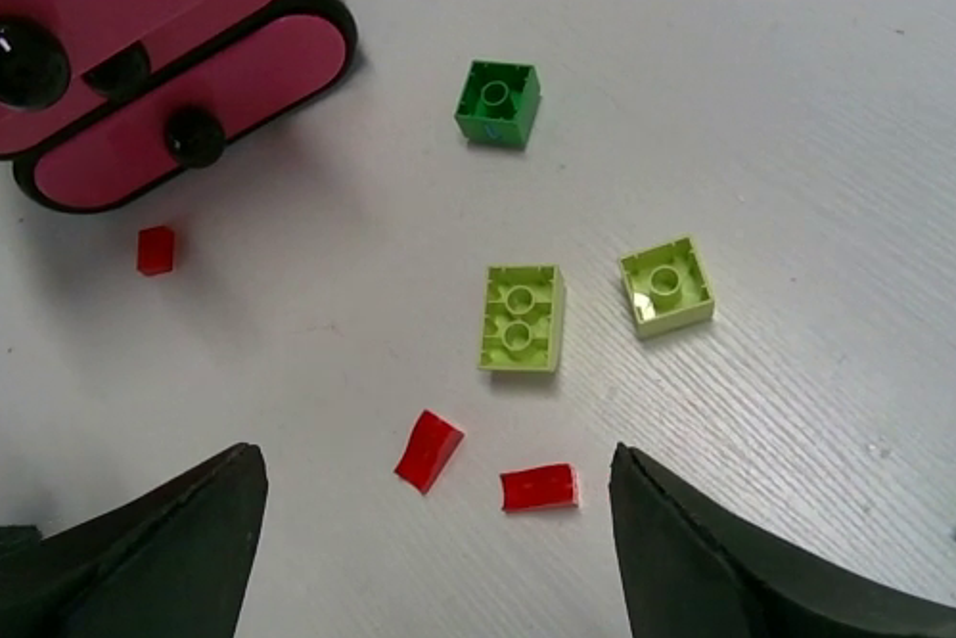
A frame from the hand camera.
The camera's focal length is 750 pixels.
the on-screen vertical direction for getting the red lego at (435,441) to the drawer at (104,163) is up
The photo shows the drawer at (104,163), relative to the small dark green lego at (499,100), on the left.
The drawer at (104,163) lies, in relation to the red lego at (435,441), on the left side of it in the image.
